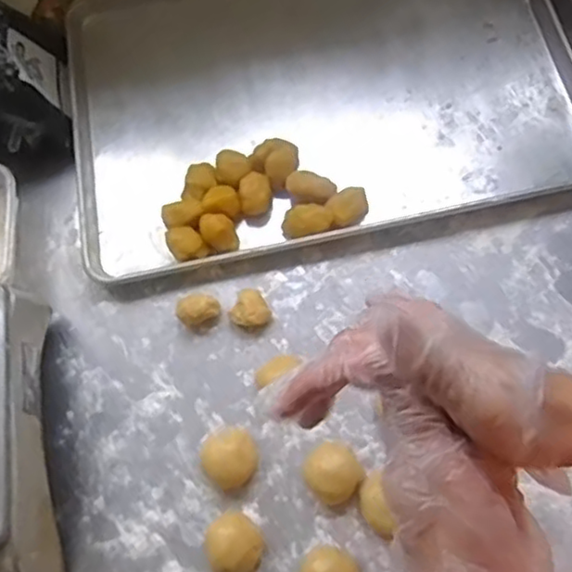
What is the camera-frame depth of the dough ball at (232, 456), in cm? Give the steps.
Edge pixels: (229, 426), (229, 493)
Actual span across the view ~ 6.6 cm
Span in pixels = 493 - 426 = 67 px
Focal length ~ 670 px
Distance = focal length * actual span / span in pixels = 670 * 6.6 / 67 = 66.0 cm
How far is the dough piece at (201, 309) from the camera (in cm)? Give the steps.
Edge pixels: (175, 311), (221, 311)
Actual span across the view ~ 5.0 cm
Span in pixels = 221 - 175 = 46 px
Distance = focal length * actual span / span in pixels = 670 * 5.0 / 46 = 72.8 cm
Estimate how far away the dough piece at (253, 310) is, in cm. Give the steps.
Edge pixels: (228, 311), (272, 311)
Actual span across the view ~ 4.6 cm
Span in pixels = 272 - 228 = 44 px
Distance = focal length * actual span / span in pixels = 670 * 4.6 / 44 = 70.0 cm
